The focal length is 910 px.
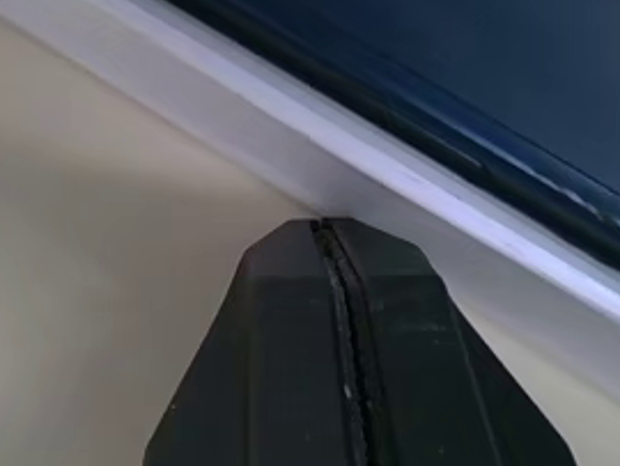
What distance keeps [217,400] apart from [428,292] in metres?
0.02

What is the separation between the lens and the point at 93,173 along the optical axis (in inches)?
3.92

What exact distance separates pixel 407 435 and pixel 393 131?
0.123 feet

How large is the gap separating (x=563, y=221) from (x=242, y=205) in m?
0.03

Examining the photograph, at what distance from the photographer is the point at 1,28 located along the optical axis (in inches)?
3.98

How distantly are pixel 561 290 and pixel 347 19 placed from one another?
35mm

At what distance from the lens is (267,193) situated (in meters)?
0.10

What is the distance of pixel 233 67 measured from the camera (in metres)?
0.09

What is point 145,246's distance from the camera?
9.9cm

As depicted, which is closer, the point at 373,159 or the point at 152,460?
the point at 152,460

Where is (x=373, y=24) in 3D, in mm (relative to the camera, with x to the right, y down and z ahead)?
(7, -22, 96)

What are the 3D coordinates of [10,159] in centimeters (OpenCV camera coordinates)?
(-3.4, -0.8, 9.9)

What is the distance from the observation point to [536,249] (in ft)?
0.29

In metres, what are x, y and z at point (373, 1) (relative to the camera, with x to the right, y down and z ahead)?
(0.007, -0.025, 0.097)

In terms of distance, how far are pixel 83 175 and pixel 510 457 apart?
0.06 metres

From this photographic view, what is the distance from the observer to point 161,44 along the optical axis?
9.2 centimetres

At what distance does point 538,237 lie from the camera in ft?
0.30

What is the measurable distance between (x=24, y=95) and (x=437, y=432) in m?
0.06

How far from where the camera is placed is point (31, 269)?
0.10 metres

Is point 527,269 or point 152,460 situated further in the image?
point 527,269
